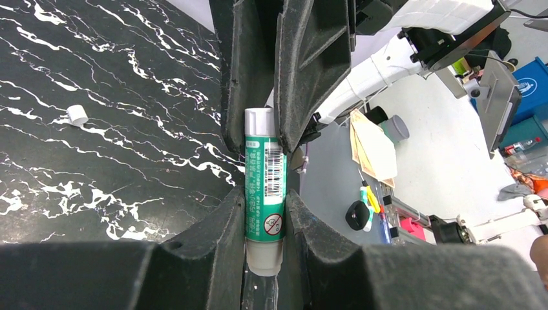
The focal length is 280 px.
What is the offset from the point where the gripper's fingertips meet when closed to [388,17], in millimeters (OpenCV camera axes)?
(111, -146, 104)

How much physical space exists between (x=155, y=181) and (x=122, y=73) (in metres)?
0.202

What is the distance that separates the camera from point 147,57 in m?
0.528

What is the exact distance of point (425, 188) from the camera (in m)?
2.329

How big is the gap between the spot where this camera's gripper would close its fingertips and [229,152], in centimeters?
41.3

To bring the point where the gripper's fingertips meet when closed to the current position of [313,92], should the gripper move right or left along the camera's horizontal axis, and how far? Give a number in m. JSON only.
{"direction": "right", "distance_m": 0.025}

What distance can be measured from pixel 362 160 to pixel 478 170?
5.683 feet

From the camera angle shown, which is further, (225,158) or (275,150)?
(225,158)

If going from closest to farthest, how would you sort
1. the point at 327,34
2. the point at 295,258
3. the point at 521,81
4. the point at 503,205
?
the point at 295,258, the point at 327,34, the point at 503,205, the point at 521,81

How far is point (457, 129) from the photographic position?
230.7cm

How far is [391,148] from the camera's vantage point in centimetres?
99.8

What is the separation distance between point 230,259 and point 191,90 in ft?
1.729

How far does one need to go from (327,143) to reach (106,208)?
60.5cm

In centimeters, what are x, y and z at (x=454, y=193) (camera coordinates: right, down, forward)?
(144.1, 27.7, 214.6)

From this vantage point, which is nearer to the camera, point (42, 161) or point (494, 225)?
point (42, 161)

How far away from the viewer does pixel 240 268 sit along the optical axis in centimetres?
11.9

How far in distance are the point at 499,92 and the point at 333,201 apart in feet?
1.671

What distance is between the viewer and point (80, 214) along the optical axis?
13.67 inches

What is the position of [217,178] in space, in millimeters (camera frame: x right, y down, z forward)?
(-94, 38, 510)

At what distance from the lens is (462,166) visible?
217.6 centimetres

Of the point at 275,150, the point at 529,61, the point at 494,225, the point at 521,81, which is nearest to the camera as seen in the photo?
the point at 275,150

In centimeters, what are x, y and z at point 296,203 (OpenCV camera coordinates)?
(1.1, 1.9, 11.5)

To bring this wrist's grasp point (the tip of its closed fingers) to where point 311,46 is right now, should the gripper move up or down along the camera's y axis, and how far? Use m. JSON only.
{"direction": "up", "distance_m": 0.072}

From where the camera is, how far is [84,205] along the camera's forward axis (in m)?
0.355

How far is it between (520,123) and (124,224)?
262.7 cm

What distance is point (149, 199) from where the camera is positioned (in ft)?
1.354
